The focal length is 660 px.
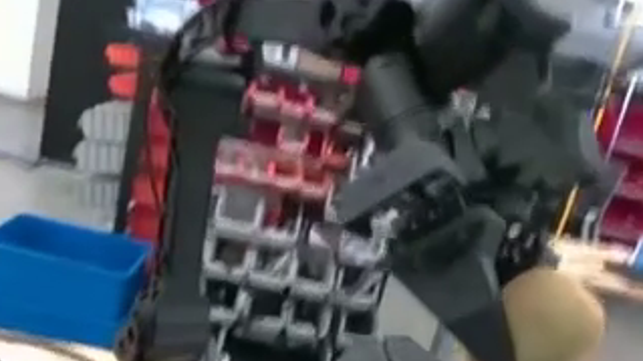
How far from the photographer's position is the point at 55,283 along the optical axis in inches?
86.92

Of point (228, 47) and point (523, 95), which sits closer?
point (523, 95)

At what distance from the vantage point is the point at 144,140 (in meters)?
2.743

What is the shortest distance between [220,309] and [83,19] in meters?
2.826

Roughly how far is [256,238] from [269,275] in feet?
0.464

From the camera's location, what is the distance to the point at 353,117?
425mm

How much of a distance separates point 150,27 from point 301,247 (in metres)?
1.121

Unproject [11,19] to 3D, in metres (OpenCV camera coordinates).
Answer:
(-2.431, -1.249, 5.180)

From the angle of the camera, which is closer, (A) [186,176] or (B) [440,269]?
(B) [440,269]

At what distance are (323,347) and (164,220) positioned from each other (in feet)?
6.112

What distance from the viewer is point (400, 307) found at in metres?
3.553

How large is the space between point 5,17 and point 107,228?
10.447 ft

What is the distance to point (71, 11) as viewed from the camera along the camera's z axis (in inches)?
173.89

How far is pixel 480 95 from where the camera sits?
37.4 cm

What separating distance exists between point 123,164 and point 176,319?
7.286ft

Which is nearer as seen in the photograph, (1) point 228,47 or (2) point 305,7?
(2) point 305,7

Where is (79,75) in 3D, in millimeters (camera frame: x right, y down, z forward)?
(-1643, -701, 4470)

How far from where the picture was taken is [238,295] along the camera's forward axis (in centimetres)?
237.5

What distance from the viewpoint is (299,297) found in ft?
7.828

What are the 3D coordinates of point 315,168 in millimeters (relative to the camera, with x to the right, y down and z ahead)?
(-23, -38, 2362)

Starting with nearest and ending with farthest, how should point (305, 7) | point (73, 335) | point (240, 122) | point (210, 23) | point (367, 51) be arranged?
1. point (367, 51)
2. point (305, 7)
3. point (210, 23)
4. point (240, 122)
5. point (73, 335)

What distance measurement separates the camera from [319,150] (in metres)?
2.369

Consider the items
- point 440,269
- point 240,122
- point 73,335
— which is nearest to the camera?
point 440,269
